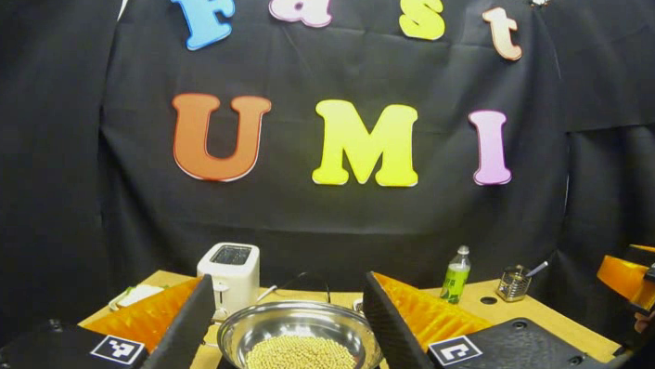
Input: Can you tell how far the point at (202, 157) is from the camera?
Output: approximately 84.2 cm
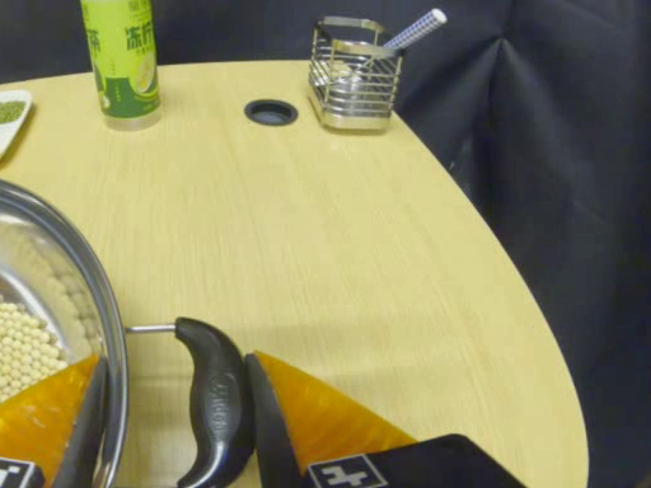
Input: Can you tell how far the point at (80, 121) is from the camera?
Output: approximately 34.3 cm
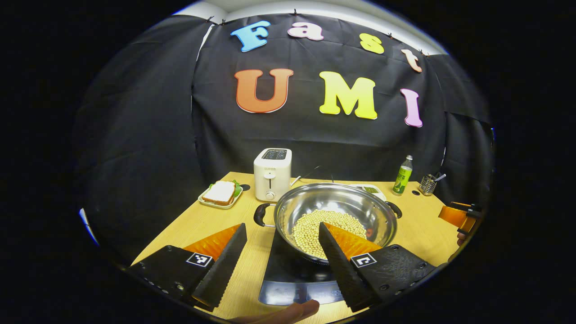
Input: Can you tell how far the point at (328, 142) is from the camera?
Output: approximately 72.8 cm
